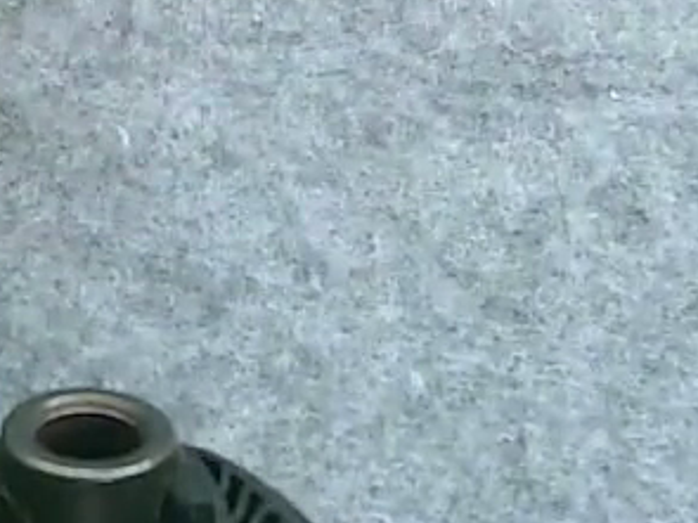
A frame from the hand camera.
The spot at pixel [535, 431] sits 17 cm from the camera.
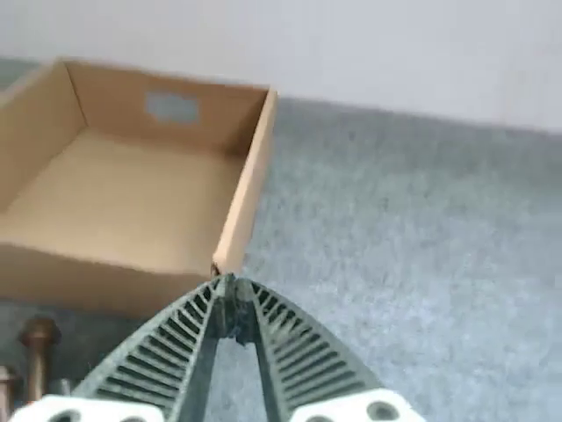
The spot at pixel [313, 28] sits 39 cm from the camera.
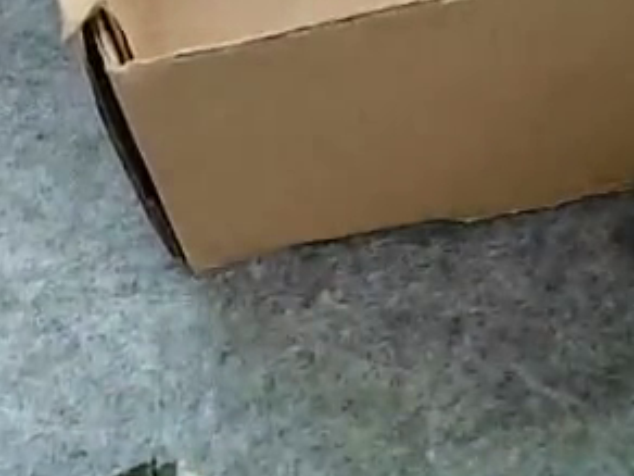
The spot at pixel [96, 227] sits 17 cm from the camera.
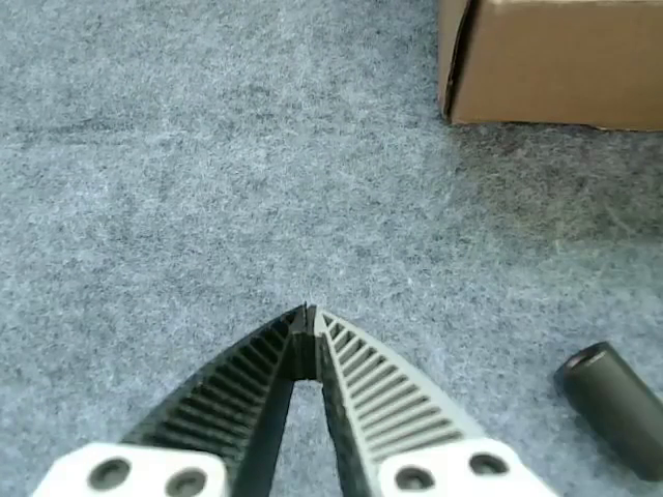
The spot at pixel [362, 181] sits 15 cm from the camera.
